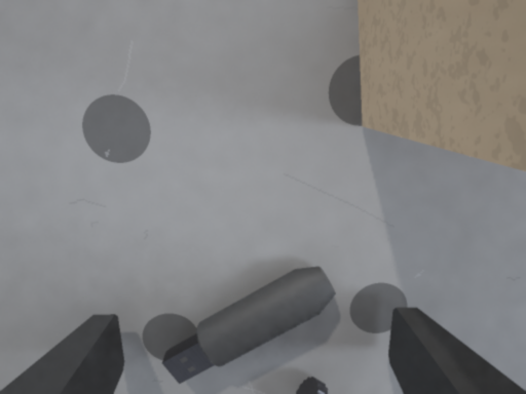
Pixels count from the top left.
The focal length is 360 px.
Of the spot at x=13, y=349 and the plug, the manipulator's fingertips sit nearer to the plug.
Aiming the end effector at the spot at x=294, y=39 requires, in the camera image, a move up.
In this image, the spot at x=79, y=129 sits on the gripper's left.
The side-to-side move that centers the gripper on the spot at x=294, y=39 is one centimetre right.
